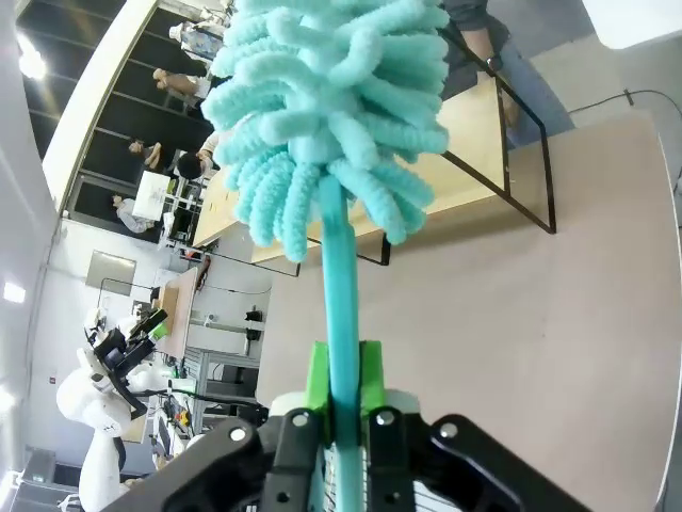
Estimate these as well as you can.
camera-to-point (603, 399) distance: 0.412 meters
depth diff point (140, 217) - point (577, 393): 4.380 meters
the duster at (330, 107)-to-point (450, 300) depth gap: 0.596 meters
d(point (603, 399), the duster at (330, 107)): 0.530 meters
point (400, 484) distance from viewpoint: 0.075 meters
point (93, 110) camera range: 4.821 meters
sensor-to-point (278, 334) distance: 1.212 meters
